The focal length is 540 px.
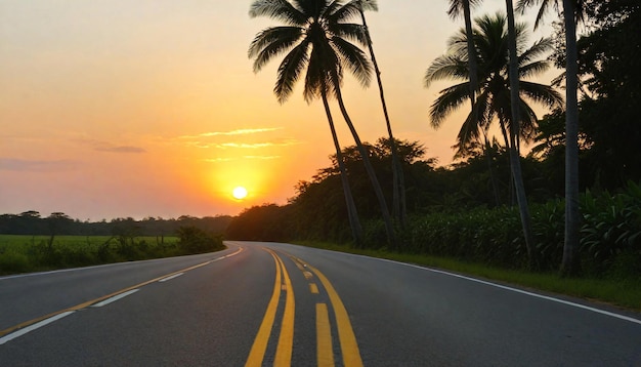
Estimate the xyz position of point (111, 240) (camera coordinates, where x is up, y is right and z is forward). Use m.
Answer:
(-2.78, -10.25, 26.27)

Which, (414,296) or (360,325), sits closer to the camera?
(360,325)

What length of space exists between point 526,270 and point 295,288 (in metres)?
7.74

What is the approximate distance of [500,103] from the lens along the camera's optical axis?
29812mm

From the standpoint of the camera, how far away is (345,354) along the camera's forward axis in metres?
5.29

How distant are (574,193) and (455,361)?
32.7 ft

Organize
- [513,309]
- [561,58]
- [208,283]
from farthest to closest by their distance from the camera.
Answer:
[561,58], [208,283], [513,309]

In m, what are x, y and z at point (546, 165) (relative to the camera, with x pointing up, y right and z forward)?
(0.94, 11.78, 28.00)

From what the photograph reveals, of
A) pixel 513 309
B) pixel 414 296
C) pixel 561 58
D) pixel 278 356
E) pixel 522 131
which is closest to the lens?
pixel 278 356

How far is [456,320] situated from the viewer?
7.21 metres

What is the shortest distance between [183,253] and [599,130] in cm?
3252

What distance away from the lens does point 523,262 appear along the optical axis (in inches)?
639

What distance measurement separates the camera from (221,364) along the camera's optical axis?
16.0ft

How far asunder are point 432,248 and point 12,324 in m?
21.6

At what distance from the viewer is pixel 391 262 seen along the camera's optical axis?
21.1 meters

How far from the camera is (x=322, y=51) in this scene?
31500 millimetres

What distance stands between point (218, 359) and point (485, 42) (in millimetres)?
29014

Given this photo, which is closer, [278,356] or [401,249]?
[278,356]

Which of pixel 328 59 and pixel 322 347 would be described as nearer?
pixel 322 347

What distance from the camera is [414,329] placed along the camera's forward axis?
258 inches

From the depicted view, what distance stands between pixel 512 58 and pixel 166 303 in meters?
12.2

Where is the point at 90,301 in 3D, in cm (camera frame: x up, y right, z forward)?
(-195, -379, 884)

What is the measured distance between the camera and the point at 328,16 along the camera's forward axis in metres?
32.6
